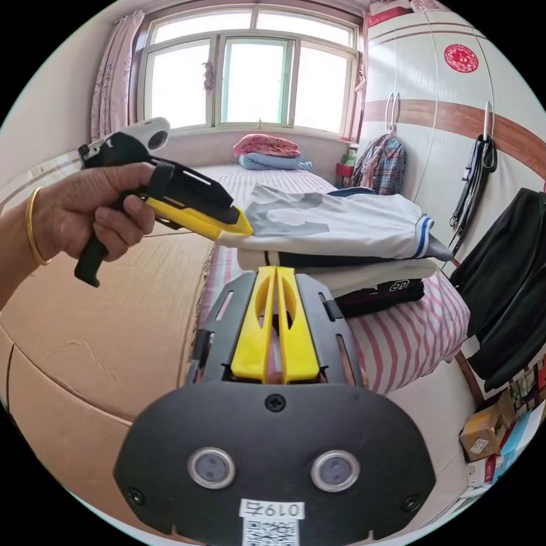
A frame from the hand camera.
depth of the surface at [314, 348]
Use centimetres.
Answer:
I'd say 6.9 centimetres.
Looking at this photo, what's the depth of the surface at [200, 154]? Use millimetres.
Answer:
The surface at [200, 154] sits about 1826 millimetres away.
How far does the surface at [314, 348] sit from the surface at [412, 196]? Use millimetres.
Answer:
~1758 millimetres
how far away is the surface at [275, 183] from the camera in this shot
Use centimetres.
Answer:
Its depth is about 110.7 centimetres.
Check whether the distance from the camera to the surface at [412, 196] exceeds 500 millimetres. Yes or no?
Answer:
yes
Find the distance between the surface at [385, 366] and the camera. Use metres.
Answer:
The camera is 0.258 metres from the surface at [385, 366].
